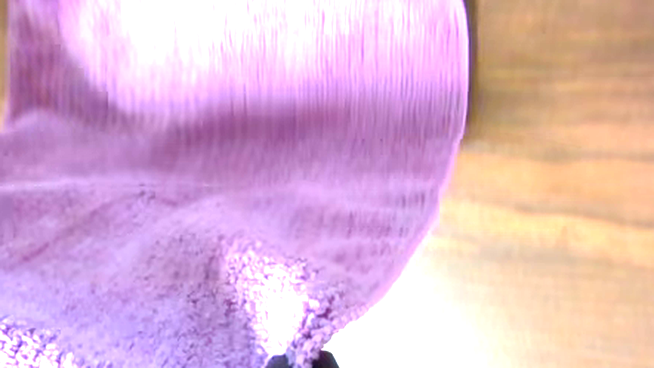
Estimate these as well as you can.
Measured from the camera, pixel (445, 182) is 24.2 cm away.
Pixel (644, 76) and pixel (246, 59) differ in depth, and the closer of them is pixel (644, 76).
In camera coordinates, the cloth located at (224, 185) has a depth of 26.4 cm.
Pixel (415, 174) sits 24.5 cm from the camera.
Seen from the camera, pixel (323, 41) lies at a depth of 26.1 cm.
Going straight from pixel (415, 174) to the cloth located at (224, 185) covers 10.3 cm.
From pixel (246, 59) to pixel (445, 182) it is 13.0 cm.
